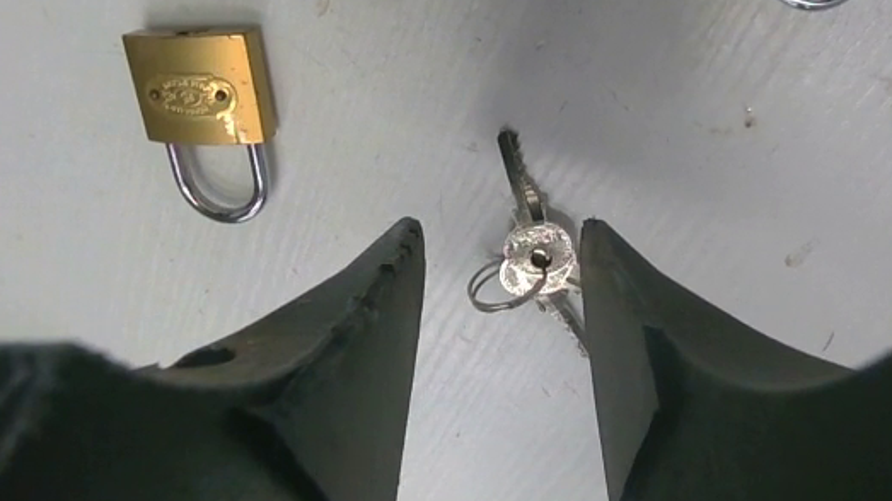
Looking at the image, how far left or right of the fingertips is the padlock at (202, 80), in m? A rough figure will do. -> 0.08 m to the left.
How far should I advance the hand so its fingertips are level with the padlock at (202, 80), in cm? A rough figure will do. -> 5 cm.
